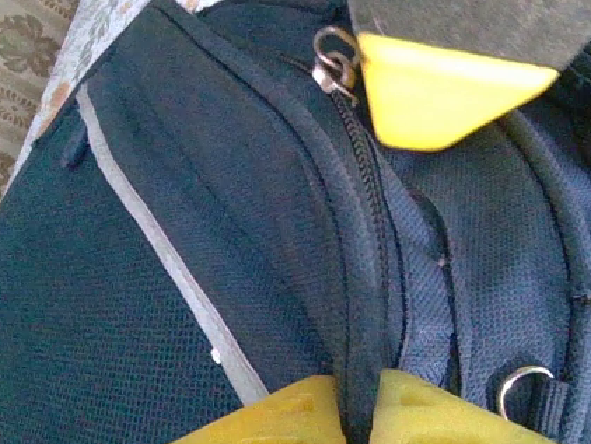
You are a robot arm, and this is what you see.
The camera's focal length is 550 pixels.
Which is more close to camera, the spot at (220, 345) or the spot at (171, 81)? The spot at (220, 345).
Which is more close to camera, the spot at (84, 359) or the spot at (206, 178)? The spot at (206, 178).
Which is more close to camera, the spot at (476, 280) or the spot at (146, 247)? The spot at (476, 280).
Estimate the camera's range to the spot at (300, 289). 11.2 cm.
